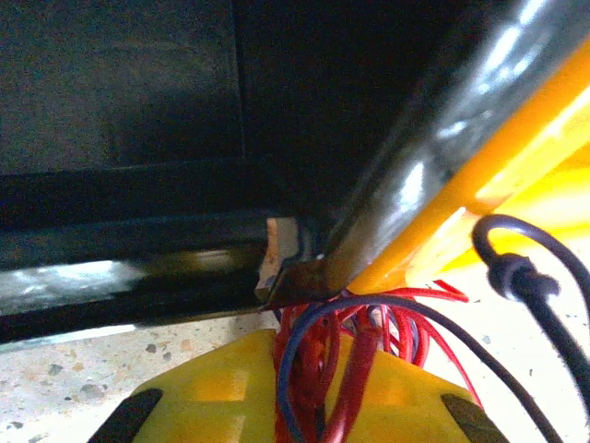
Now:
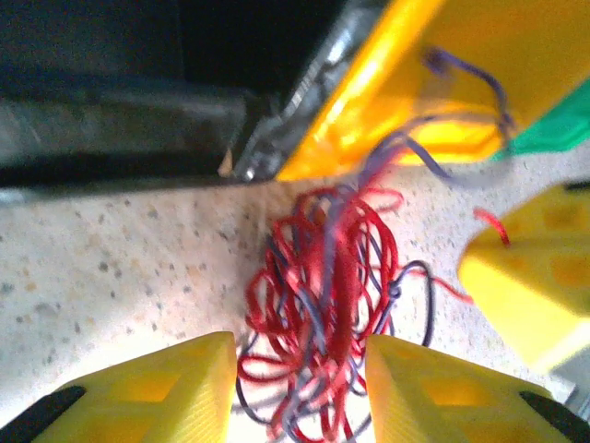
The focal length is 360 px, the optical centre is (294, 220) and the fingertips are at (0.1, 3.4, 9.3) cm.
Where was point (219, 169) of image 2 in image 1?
[257, 287]
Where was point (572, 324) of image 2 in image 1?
out of view
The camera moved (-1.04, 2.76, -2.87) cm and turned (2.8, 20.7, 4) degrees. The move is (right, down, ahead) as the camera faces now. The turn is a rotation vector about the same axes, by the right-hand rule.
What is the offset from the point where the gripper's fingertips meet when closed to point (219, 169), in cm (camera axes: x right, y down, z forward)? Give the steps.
Same point in image 1: (257, 287)
Lens distortion: small
With the camera's turn undone = (257, 287) rotated by (-2.8, -20.7, -4) degrees = (119, 322)
Parallax in y = 322 - 169 = 153 px
Pixels from centre = 322 - 220 = 102 px
Depth = (focal length · move down - pixels from centre · move ahead) / parallax = (360 · 2.76 - 102 · (-2.87)) / 153 = (993.6 - (-292.74)) / 153 = 1286.34 / 153 = 8.4 cm
Right of the camera = (x - centre x) · depth / focal length = (219 - 294) · 8.4 / 360 = -1.8 cm
Down from the camera = (y - centre y) · depth / focal length = (169 - 220) · 8.4 / 360 = -1.2 cm
From the fingertips = (right, down, depth) - fingertips = (-1.8, -1.2, 8.4) - (0.1, 3.4, 9.3) = (-1.9, -4.6, -0.9) cm
Between the fingers? no
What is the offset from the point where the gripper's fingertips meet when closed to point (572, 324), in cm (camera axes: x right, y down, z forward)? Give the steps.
Same point in image 1: out of view, so can't triangulate
Depth by eye ≈ 8.9 cm
Right of the camera = (x - centre x) · depth / focal length = (572 - 294) · 8.9 / 360 = 6.9 cm
Down from the camera = (y - centre y) · depth / focal length = (324 - 220) · 8.9 / 360 = 2.6 cm
From the fingertips = (right, down, depth) - fingertips = (6.9, 2.6, 8.9) - (0.1, 3.4, 9.3) = (6.8, -0.8, -0.4) cm
Between the fingers? no
